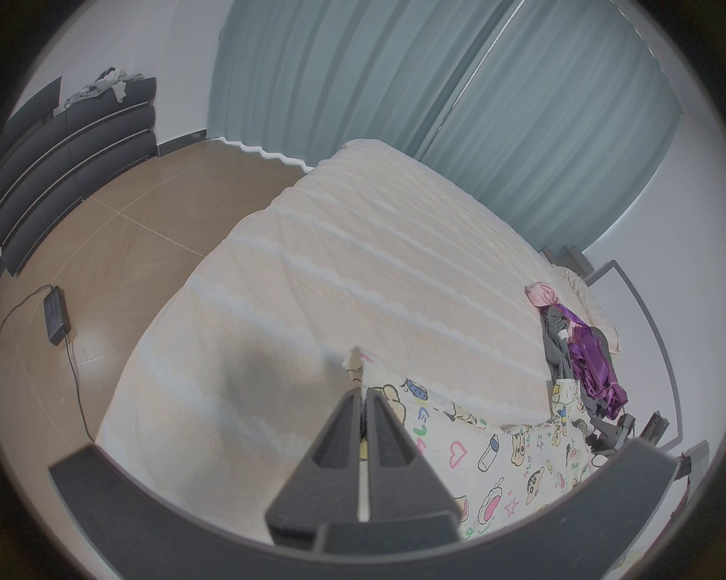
> Camera distance of the surface at <427, 295>?
a) 12.1 centimeters b) 5.8 centimeters c) 25.0 centimeters
c
> Camera distance of the surface at <336, 188>?
a) 72.6 centimeters b) 15.3 centimeters c) 7.0 centimeters d) 33.3 centimeters
d
> Camera distance of the surface at <266, 294>?
a) 9.2 centimeters b) 16.3 centimeters
b
> Camera distance of the surface at <325, 171>?
a) 9.9 centimeters b) 19.3 centimeters c) 37.6 centimeters
c
> Camera distance of the surface at <502, 334>?
a) 3.9 centimeters b) 7.5 centimeters c) 14.3 centimeters d) 27.3 centimeters
d
